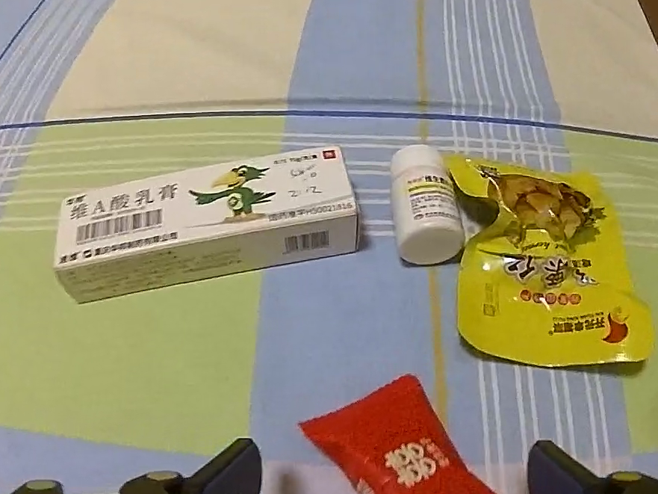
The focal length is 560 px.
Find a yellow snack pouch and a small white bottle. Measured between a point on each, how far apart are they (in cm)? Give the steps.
Yellow snack pouch: pixel (545, 294), depth ≈ 21.9 cm
Small white bottle: pixel (429, 232), depth ≈ 21.6 cm
Offset across the image ≈ 5.2 cm
Depth offset = 21.9 - 21.6 = 0.3 cm
Straight-line distance = sqrt(offset across the image^2 + depth offset^2) = sqrt(5.2^2 + 0.3^2) = 5.2 cm
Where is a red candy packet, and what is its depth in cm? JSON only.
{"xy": [388, 442], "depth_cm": 14.8}
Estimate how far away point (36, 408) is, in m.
0.191
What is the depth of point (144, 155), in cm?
25.2
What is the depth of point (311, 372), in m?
0.208
